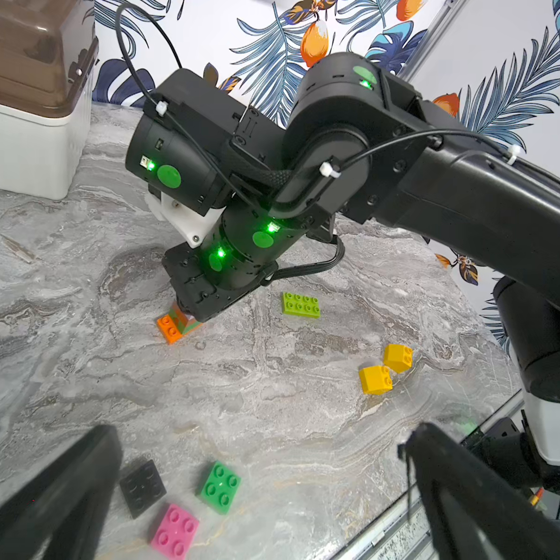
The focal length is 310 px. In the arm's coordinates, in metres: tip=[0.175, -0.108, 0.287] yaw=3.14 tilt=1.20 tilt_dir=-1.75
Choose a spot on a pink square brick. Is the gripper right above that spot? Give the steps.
Pink square brick: at (172, 541)
Spot straight below the gripper: (146, 507)
Error right in the picture ≈ 0.028 m
Error up in the picture ≈ -0.022 m
Picture right, in the arm's axes = (cos(yaw), sin(yaw)) = (cos(3.14), sin(3.14)) = (-1.000, 0.002)
Picture up, in the arm's axes = (-sin(yaw), cos(yaw)) = (-0.002, -1.000)
Move = error right × picture right + error up × picture up = 0.028 × (-1.000, 0.002) + (-0.022) × (-0.002, -1.000) = (-0.028, 0.022) m
New position = tip + move = (0.175, -0.108) + (-0.028, 0.022) = (0.147, -0.086) m
Distance to move = √((-0.028)² + 0.022²) = 0.036 m
Lined up (within 0.02 m)? 0.036 ≥ 0.02, so no
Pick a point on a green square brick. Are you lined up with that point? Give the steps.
Green square brick: at (222, 485)
Spot straight below the gripper: (146, 507)
Error right in the picture ≈ 0.069 m
Error up in the picture ≈ 0.018 m
Picture right, in the arm's axes = (cos(yaw), sin(yaw)) = (cos(3.14), sin(3.14)) = (-1.000, 0.002)
Picture up, in the arm's axes = (-sin(yaw), cos(yaw)) = (-0.002, -1.000)
Move = error right × picture right + error up × picture up = 0.069 × (-1.000, 0.002) + 0.018 × (-0.002, -1.000) = (-0.069, -0.018) m
New position = tip + move = (0.175, -0.108) + (-0.069, -0.018) = (0.106, -0.126) m
Distance to move = √((-0.069)² + (-0.018)²) = 0.071 m
Lined up (within 0.02 m)? 0.071 ≥ 0.02, so no
